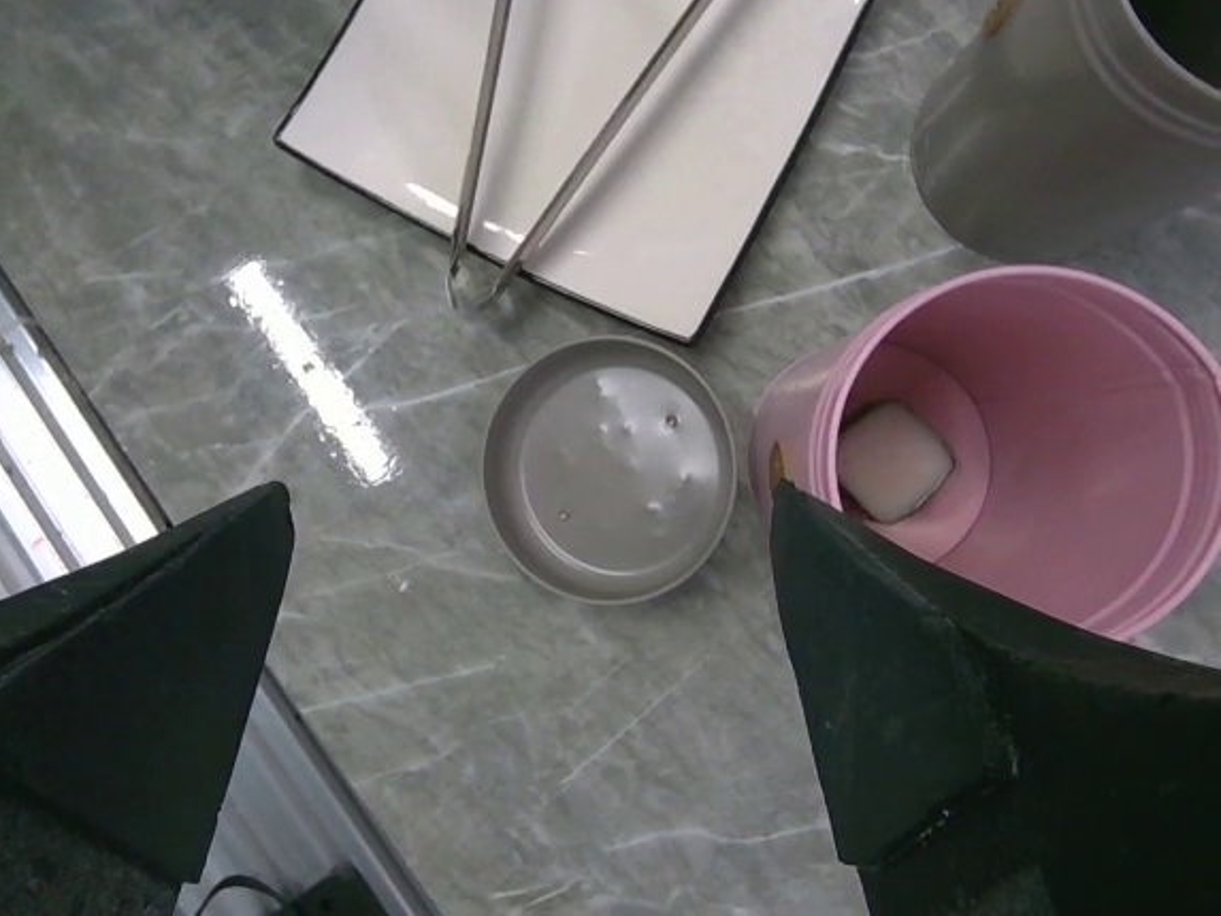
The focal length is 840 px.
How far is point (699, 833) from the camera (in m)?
0.368
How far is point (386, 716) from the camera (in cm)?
38.3
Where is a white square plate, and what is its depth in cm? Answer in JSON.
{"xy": [646, 246], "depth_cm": 37.1}
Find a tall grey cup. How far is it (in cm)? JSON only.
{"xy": [1066, 133], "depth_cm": 27.1}
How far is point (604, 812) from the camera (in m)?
0.372
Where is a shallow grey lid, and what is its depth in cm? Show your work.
Position in the image: (608, 456)
Opposite edges: (609, 337), (609, 601)
Size in pixels = 601 - 337 = 264 px
True size ~ 11.6 cm
Distance from the camera = focal length * true size / size in pixels = 840 * 11.6 / 264 = 36.9 cm
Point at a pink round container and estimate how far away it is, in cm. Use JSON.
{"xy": [1072, 399], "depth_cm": 27.9}
